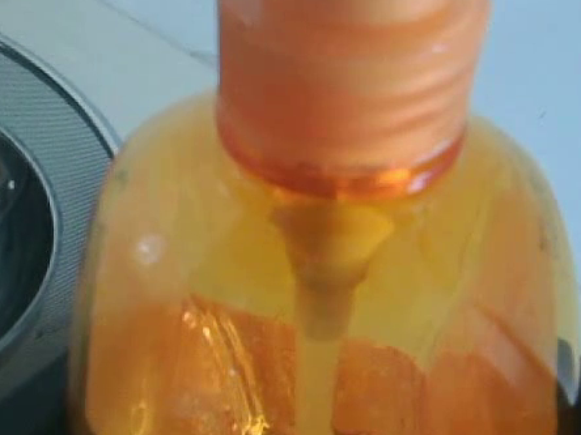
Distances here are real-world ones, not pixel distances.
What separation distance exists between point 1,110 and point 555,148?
1.036 feet

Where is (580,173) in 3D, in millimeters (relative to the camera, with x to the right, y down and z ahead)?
(187, -29, 409)

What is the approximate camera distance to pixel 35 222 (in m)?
0.250

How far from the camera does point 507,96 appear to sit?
0.392 meters

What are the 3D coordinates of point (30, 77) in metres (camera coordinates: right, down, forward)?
(-0.105, -0.057, 0.269)

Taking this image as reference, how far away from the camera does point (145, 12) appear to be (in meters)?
0.445

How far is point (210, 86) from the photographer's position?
1.382 feet

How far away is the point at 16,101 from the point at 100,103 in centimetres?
11.6

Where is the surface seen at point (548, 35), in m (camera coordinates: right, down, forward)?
(0.148, -0.104, 0.359)

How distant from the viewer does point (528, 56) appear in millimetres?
372

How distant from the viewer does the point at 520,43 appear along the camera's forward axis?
368mm

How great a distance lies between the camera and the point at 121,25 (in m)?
0.437

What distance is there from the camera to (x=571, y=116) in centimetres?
38.6

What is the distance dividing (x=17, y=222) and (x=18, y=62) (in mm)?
69

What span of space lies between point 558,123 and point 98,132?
0.274 metres

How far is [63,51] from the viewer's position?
397 mm
